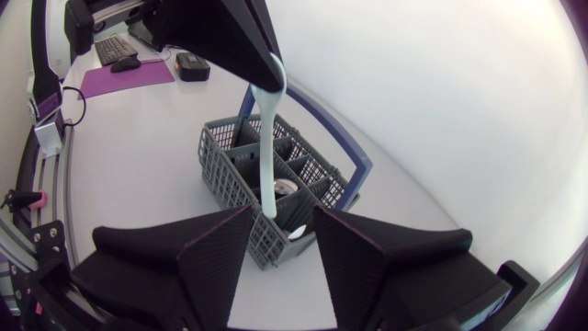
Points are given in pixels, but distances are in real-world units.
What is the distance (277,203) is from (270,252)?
0.062 metres

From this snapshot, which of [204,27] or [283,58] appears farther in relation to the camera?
[283,58]

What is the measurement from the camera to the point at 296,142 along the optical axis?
0.368m

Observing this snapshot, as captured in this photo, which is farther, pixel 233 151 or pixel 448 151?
pixel 448 151

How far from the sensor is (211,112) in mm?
533

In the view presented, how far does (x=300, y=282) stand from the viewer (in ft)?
0.922

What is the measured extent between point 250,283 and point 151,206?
0.654ft

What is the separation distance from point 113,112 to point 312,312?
0.611 meters

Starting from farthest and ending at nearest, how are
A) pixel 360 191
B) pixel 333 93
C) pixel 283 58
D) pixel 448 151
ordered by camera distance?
pixel 283 58 > pixel 333 93 > pixel 448 151 > pixel 360 191

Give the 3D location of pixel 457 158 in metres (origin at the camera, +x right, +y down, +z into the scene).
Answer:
(0.571, 0.012, 0.524)

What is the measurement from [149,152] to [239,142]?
19.5 cm

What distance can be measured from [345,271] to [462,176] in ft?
2.395

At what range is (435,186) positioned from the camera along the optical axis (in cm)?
59.7

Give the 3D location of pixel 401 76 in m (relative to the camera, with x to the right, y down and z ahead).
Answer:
(0.403, -0.271, 0.609)

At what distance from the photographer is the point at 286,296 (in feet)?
0.842

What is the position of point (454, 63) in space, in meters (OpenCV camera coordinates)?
(0.539, -0.291, 0.458)

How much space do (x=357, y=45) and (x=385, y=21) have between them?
5.98 inches

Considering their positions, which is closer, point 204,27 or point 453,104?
point 204,27

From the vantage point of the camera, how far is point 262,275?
0.894ft

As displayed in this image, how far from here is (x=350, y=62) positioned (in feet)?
2.410

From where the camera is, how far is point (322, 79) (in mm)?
851

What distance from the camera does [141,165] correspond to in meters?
0.331

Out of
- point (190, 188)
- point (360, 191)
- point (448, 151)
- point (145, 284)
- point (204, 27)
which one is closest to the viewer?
point (145, 284)
